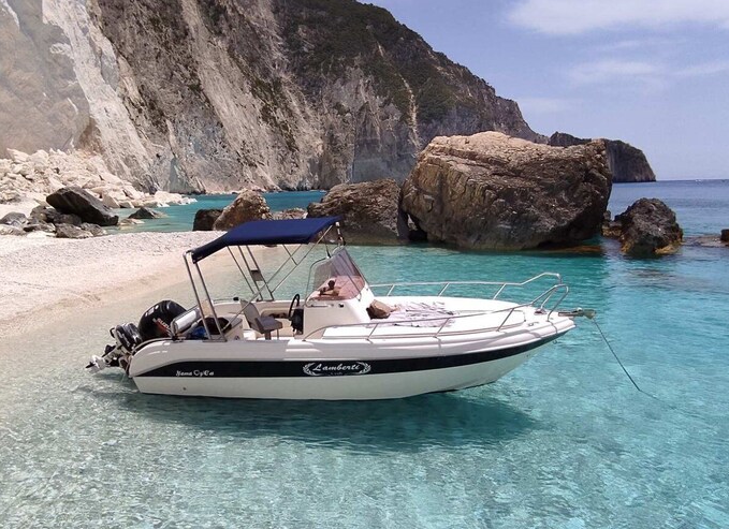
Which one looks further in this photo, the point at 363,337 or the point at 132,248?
the point at 132,248

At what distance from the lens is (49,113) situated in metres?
45.5

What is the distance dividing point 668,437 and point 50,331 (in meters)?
10.4

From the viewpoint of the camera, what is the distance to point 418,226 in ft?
88.3

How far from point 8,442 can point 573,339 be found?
29.5 feet

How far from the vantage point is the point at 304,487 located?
588cm

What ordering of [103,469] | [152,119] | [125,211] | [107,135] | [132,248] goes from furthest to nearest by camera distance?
[152,119]
[107,135]
[125,211]
[132,248]
[103,469]

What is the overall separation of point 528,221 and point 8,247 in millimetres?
18233

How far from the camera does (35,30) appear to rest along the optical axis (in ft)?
145

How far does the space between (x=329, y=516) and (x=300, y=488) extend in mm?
557

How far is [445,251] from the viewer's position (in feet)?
77.7

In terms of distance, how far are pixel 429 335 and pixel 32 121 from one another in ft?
150

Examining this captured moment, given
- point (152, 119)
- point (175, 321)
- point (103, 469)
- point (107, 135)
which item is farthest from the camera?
point (152, 119)

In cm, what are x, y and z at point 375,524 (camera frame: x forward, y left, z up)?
(529, -9, -221)

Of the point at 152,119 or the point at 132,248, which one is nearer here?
the point at 132,248

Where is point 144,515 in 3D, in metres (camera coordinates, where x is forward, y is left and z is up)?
(5.38, 1.92, -2.19)

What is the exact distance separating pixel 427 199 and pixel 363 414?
18.8 meters

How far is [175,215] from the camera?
144ft

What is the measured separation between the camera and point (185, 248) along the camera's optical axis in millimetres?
23154

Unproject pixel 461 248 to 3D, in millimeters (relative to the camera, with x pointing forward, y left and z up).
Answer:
(24373, -3799, 640)

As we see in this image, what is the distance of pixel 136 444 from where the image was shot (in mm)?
6792

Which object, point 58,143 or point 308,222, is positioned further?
point 58,143

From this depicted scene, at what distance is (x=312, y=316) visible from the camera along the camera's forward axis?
776 cm
